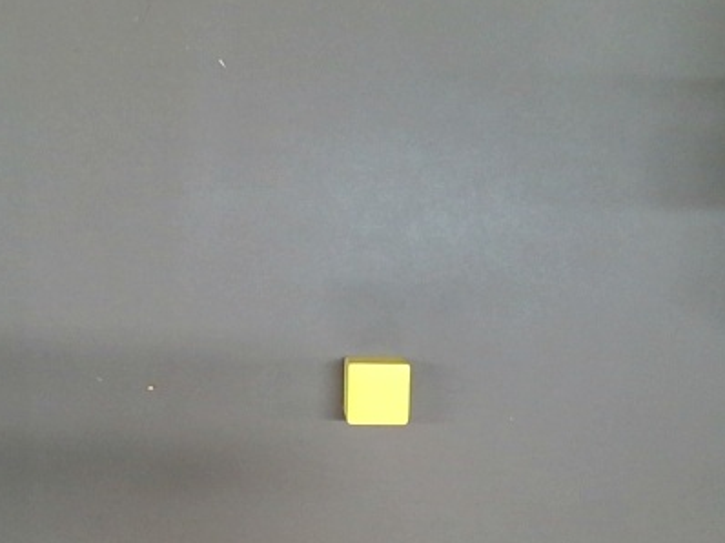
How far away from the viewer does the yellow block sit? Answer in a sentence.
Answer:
It's about 22.1 in away.
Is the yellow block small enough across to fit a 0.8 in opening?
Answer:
no
